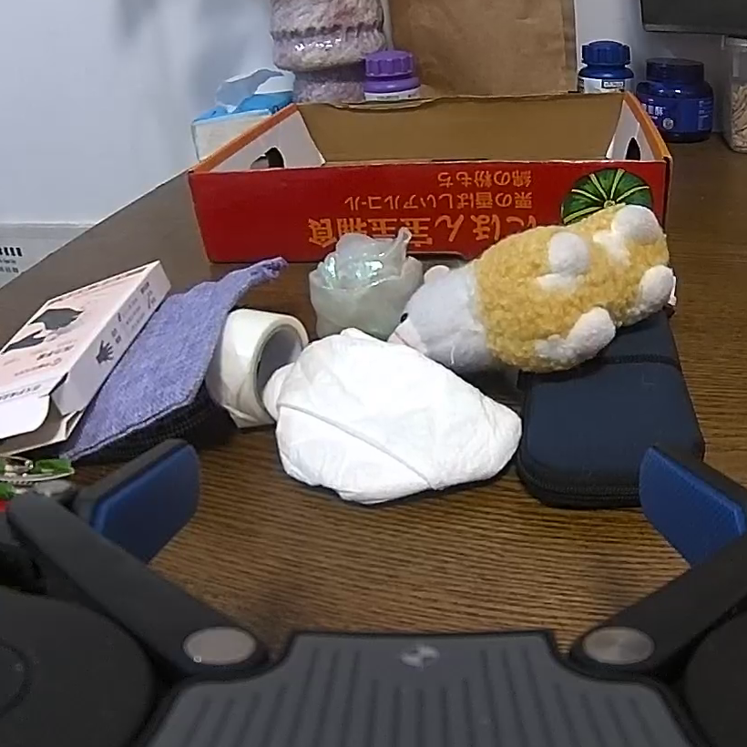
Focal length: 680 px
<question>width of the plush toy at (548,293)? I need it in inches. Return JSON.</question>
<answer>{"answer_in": 2.2}</answer>
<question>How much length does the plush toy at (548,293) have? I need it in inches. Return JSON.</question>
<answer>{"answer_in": 5.1}</answer>
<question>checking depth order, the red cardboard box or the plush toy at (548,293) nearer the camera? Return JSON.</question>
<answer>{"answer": "plush toy"}</answer>
